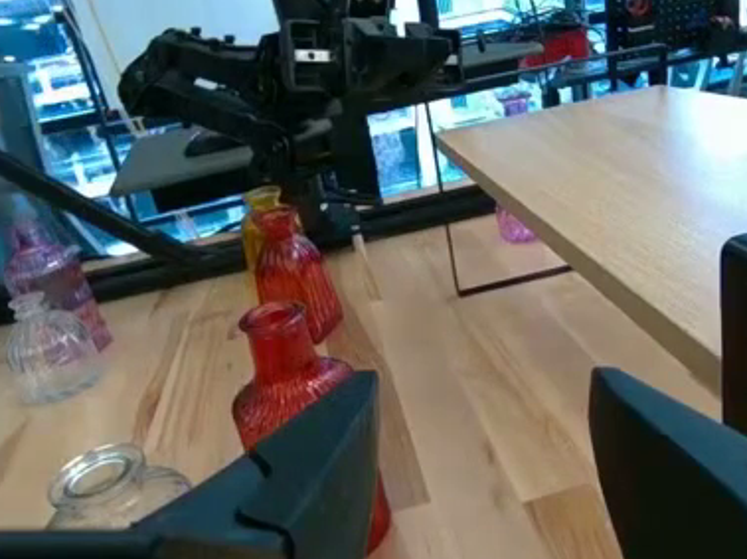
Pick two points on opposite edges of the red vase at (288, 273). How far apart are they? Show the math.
True size ≈ 11.3 cm
Opposite edges: (265, 214), (316, 342)
Size in the image = √((316 - 265)² + (342 - 214)²) = 138 px
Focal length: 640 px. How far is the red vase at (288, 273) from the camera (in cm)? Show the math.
Depth = focal length × true size / size in the image = 640 × 11.3 / 138 = 52.4 cm
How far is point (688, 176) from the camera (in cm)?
29.9
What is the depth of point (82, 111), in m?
3.06
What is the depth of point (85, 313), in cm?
58.7
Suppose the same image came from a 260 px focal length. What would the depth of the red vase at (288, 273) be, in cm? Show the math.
Depth = focal length × true size / size in the image = 260 × 11.3 / 138 = 21.3 cm
